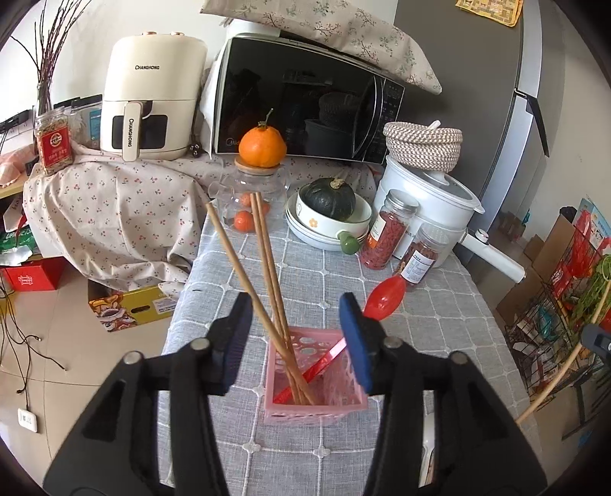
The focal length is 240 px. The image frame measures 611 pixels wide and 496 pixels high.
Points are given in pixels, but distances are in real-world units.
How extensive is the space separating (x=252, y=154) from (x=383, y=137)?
0.379m

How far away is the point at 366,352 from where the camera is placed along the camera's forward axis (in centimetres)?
7.3

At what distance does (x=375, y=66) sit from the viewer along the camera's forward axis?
0.409 meters

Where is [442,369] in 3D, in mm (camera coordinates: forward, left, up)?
(62, -53, -46)

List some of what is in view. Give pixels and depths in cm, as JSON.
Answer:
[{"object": "white bowl", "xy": [328, 223], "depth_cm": 39.8}, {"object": "pink perforated holder", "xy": [317, 410], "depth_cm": 13.6}]

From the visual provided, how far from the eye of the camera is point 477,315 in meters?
0.360

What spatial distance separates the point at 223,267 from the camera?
355mm

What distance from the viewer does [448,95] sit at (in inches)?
19.75

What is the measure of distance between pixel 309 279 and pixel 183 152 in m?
0.396

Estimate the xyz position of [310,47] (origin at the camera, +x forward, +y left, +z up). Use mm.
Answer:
(349, -31, 380)

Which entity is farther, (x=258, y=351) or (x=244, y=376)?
(x=258, y=351)

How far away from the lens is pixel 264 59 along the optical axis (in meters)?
0.339

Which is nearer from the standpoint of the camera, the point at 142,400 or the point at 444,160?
the point at 142,400

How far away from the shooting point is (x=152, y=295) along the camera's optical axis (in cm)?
50.1

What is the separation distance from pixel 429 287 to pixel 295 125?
438mm

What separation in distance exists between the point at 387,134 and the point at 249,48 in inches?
12.26

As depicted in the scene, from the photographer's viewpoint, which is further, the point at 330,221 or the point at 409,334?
the point at 330,221

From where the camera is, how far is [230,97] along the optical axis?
366 millimetres
